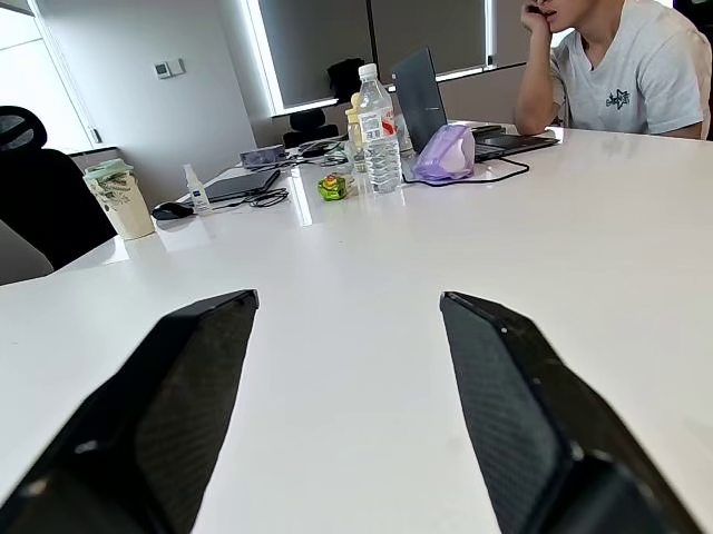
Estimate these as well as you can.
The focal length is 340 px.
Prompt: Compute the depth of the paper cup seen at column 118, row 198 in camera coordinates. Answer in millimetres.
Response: Estimated at 671 millimetres.

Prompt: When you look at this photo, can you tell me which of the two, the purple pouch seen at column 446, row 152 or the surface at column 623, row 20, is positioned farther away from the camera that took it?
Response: The surface at column 623, row 20 is further.

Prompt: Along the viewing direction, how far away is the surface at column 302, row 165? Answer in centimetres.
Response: 123.8 centimetres or so.

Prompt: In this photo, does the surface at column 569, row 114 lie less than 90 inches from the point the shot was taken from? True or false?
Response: true

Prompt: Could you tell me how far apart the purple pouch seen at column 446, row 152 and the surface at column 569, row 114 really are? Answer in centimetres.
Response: Close to 55.7 centimetres.

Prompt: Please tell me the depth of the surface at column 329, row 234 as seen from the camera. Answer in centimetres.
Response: Estimated at 52.8 centimetres.

